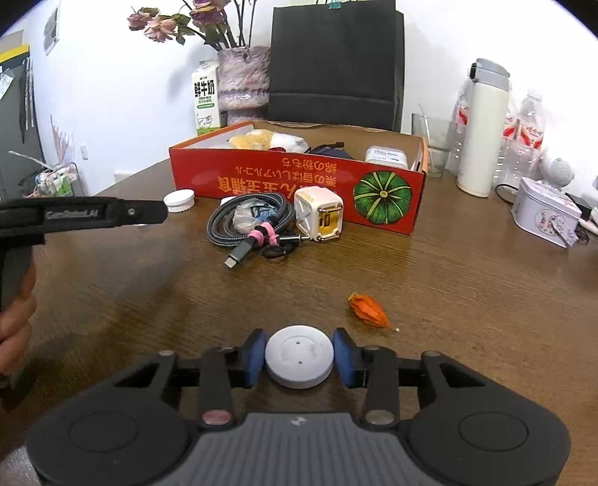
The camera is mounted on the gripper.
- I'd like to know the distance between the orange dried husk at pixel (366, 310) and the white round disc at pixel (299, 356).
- 6.2 cm.
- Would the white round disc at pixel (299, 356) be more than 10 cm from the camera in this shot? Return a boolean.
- True
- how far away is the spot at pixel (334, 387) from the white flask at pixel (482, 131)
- 41.4 cm.
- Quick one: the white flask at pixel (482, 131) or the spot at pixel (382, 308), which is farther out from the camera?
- The white flask at pixel (482, 131).
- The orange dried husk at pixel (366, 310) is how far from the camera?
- 17.6 cm.
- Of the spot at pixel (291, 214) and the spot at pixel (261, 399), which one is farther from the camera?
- The spot at pixel (291, 214).
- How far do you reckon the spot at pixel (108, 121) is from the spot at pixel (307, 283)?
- 131.0 cm.
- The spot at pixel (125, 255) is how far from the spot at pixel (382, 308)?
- 25.4 cm.
